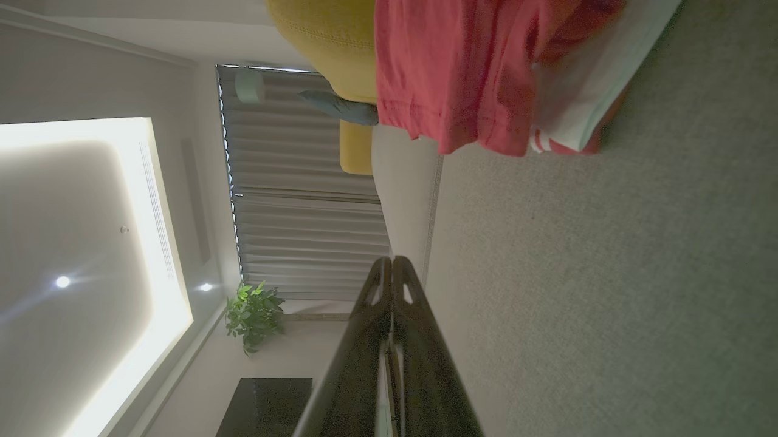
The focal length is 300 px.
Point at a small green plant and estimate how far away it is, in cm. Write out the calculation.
Pixel: (251, 315)
Endpoints: (255, 285), (255, 351)
Size in pixels = 351 - 285 = 66 px
Actual size: about 77.9 cm
Distance = focal length * actual size / size in pixels = 300 * 77.9 / 66 = 354.1 cm
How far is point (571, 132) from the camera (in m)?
0.135
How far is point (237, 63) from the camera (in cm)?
309.6
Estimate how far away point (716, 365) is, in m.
0.097
